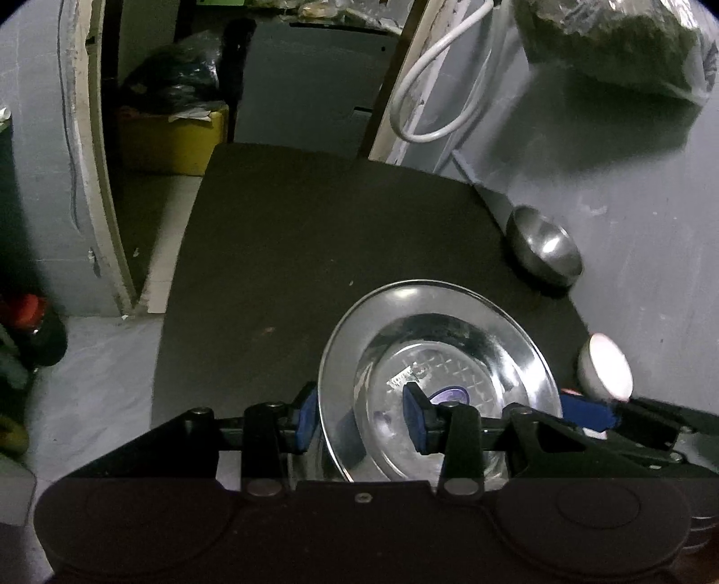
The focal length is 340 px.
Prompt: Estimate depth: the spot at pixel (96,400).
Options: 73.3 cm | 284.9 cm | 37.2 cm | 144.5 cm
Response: 73.3 cm

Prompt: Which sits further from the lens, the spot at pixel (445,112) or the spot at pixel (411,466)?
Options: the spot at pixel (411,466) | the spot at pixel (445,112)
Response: the spot at pixel (445,112)

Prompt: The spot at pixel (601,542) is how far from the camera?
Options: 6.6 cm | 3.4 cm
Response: 3.4 cm

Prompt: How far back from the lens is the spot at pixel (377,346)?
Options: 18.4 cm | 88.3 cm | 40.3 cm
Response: 18.4 cm

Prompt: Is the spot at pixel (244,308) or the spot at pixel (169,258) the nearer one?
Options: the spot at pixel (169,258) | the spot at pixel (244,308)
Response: the spot at pixel (244,308)

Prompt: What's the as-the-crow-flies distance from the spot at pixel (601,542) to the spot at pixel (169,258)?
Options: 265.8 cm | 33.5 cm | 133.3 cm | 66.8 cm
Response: 133.3 cm

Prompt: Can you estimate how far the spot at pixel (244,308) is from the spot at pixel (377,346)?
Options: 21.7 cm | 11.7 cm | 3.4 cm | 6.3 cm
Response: 11.7 cm

